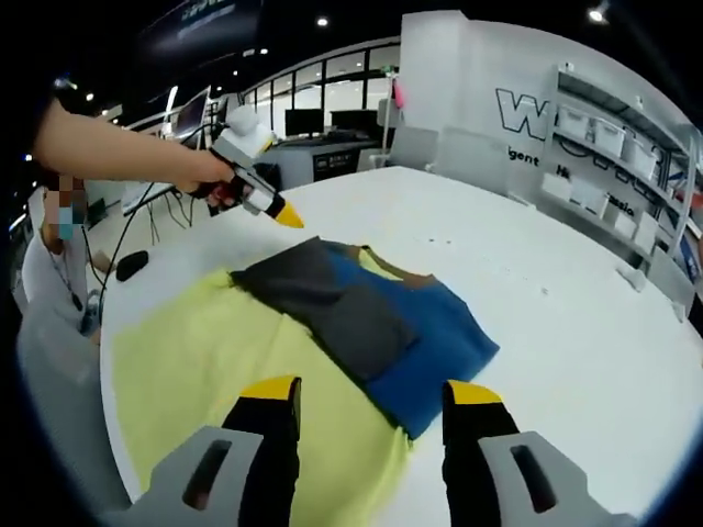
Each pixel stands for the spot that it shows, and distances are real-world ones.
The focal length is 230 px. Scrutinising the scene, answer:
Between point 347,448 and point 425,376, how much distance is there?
0.095 meters

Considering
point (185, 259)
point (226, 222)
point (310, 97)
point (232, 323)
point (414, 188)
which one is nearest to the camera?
point (232, 323)

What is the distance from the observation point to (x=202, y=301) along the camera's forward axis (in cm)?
26.1

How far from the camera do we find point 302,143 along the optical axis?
6.826 ft

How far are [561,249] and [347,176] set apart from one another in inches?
29.38

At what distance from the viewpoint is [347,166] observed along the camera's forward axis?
2.221 meters

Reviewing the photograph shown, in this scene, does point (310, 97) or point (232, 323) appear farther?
point (310, 97)

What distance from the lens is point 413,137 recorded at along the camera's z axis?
2.055 meters

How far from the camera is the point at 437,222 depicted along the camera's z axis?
0.488 metres

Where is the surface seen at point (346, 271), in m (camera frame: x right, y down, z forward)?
(-0.024, -0.004, 0.315)

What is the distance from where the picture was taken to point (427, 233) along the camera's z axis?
1.449 feet

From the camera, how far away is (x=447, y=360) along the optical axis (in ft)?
0.674

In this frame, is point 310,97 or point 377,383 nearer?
point 377,383

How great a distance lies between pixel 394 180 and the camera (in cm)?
77.9

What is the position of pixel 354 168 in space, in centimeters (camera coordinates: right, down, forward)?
(-10.5, -112.8, 229.1)

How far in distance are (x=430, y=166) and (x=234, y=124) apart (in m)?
1.939

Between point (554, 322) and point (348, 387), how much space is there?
11.76 inches
